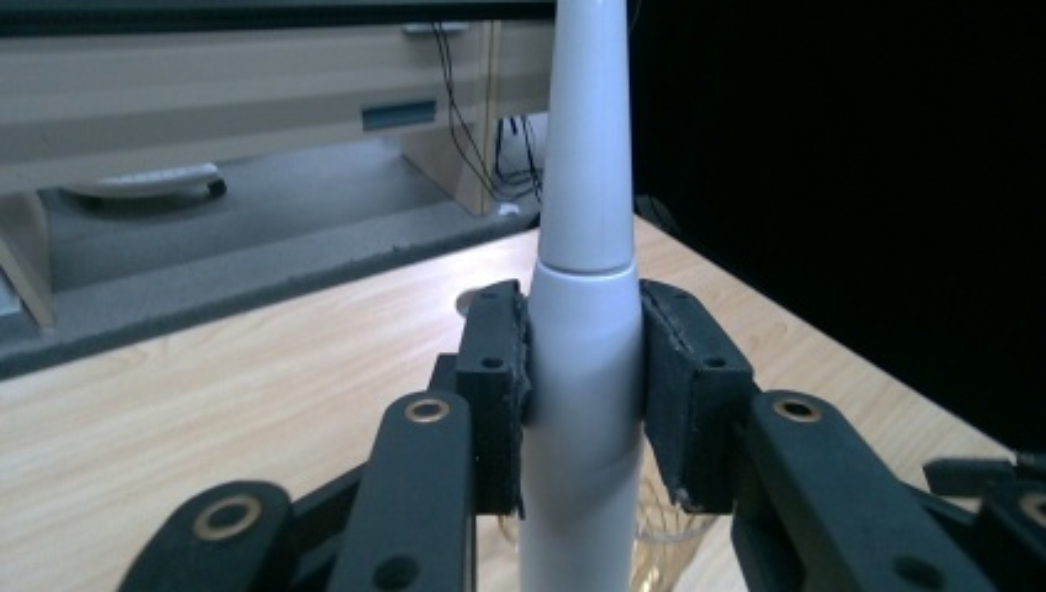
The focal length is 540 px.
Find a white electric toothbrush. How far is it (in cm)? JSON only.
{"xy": [583, 450], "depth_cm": 9.6}
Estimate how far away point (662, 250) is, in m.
0.58
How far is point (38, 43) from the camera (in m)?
0.98
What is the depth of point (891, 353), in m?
0.99
